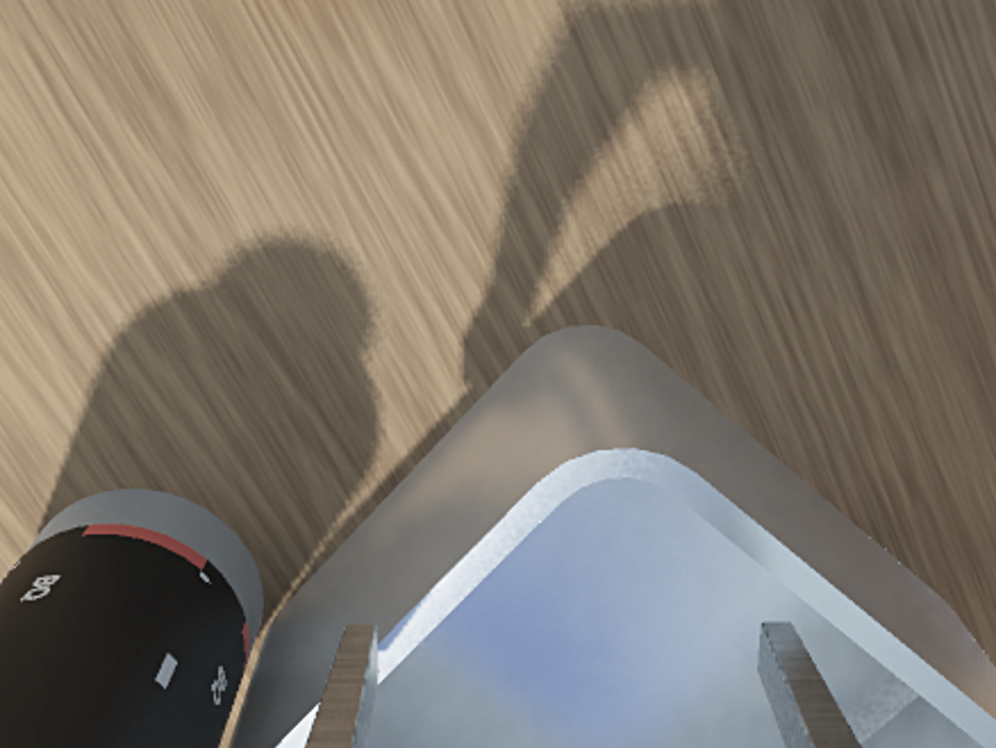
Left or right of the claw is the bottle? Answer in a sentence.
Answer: In the photo, the bottle is found to the left of the gripper.
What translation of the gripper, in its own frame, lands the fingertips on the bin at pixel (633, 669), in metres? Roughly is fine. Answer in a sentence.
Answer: The gripper-frame move from the fingertips to the bin is 0.02 metres to the right, 0.05 metres down and 0.06 metres forward.
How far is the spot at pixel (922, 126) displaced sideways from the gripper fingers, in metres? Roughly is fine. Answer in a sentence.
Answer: The left/right gap between the gripper fingers and the spot at pixel (922, 126) measures 0.07 metres to the right.
